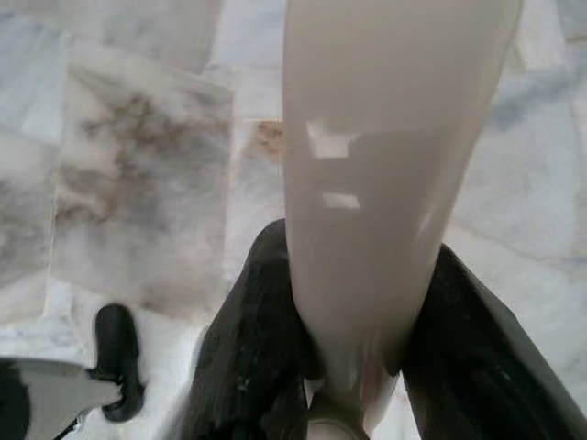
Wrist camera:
Guess how far pixel (464, 224) is from the lens. Give it in inches.
Answer: 26.6
Guess how far pixel (28, 194) is from the lens. Give it in inches.
Answer: 26.4
Guess how far the wider pale handle seen at (385, 165) is from the lens. Give it in inches.
Answer: 2.4
Guess how far pixel (65, 138) is from the lens. Give it in inches.
Answer: 26.7
